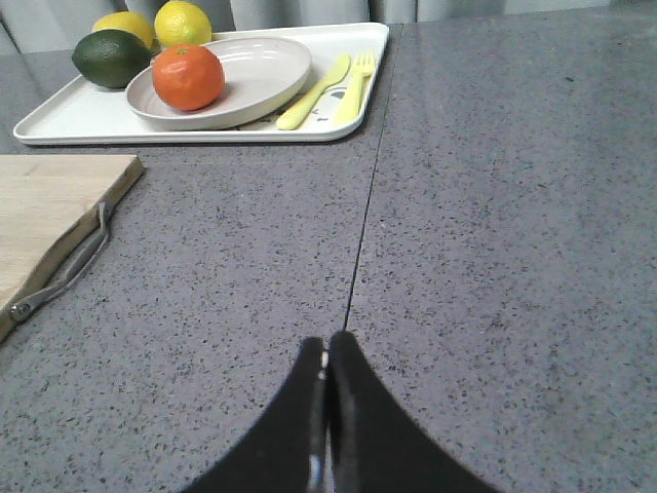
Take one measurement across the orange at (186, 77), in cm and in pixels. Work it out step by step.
Real span ≈ 6.9 cm
Endpoints: (153, 77), (224, 77)
Span in pixels = 224 - 153 = 71 px
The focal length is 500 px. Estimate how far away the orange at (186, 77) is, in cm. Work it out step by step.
Distance from the camera = focal length · real span / span in pixels = 500 · 6.9 / 71 = 48.6 cm
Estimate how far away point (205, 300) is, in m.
0.33
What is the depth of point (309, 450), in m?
0.07
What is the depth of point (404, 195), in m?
0.38
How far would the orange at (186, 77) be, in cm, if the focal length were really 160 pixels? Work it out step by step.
Distance from the camera = focal length · real span / span in pixels = 160 · 6.9 / 71 = 15.5 cm
